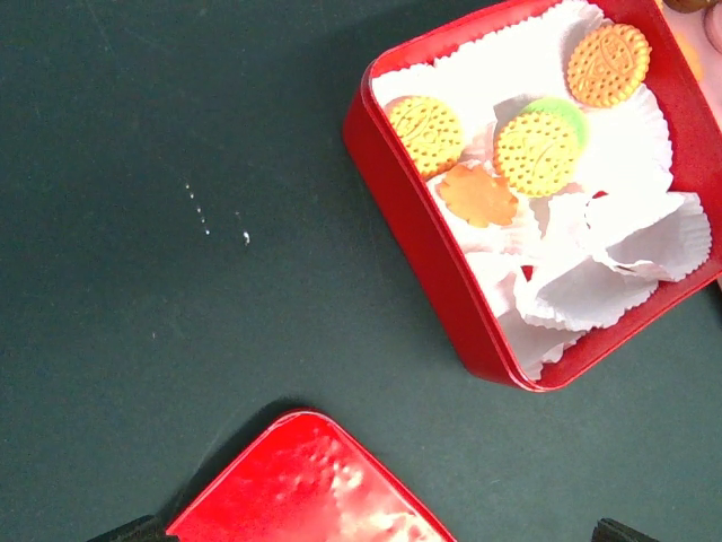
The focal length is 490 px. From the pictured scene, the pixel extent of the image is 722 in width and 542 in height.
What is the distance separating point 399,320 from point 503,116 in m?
0.14

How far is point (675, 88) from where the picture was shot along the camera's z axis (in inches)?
11.02

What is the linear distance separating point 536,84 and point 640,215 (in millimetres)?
104

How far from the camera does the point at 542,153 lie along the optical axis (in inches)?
10.66

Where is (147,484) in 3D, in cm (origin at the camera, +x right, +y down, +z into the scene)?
(-10.5, 10.6, 24.4)

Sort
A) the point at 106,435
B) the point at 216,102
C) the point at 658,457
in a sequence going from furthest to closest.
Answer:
the point at 658,457 > the point at 216,102 > the point at 106,435

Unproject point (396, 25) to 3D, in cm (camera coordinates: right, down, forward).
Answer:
(2.2, -14.9, 29.8)

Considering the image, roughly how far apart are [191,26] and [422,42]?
129 mm

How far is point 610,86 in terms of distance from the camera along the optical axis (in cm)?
29.3

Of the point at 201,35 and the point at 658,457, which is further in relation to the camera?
the point at 658,457

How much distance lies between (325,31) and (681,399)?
0.32 meters

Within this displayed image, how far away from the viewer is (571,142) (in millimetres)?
274

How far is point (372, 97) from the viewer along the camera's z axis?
0.23m

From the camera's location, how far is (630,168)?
300 millimetres

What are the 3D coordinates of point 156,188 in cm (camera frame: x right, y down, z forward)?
(-10.7, -4.3, 26.0)

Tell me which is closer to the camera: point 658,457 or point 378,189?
point 378,189

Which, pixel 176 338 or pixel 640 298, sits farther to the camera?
pixel 640 298

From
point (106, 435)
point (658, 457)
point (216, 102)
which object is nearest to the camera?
point (106, 435)

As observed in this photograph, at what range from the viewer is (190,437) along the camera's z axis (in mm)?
250

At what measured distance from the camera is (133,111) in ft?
0.86

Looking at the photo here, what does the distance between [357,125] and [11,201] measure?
6.88 inches

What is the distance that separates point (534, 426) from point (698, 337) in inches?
5.35

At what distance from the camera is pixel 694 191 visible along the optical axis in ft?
0.97
